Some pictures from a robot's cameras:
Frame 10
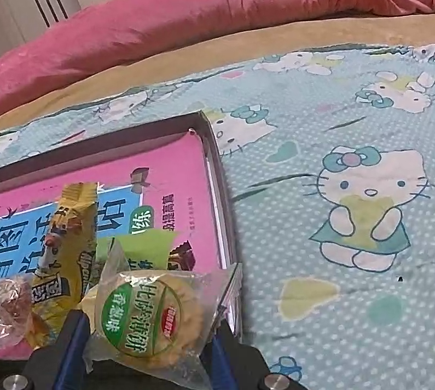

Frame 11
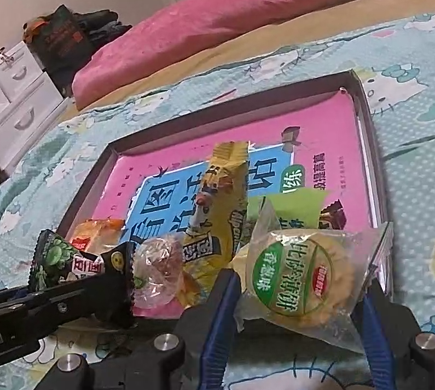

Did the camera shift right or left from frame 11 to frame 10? right
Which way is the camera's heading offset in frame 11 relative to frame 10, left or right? left
